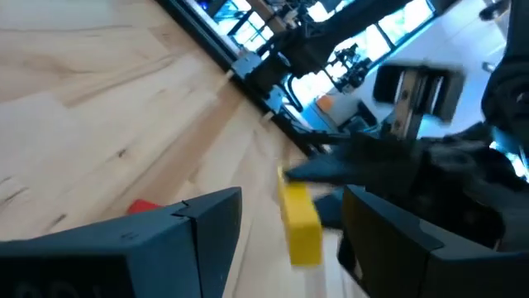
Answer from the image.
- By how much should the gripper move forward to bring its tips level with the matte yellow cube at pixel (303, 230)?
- Still 1.1 in.
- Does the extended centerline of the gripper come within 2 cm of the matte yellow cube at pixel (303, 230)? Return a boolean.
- false
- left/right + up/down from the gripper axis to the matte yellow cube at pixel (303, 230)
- Move 0.4 in to the right and 1.4 in down.
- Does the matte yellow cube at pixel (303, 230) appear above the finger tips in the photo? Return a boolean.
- False.
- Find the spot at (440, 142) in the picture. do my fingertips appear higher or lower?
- The fingertips are lower in the picture.
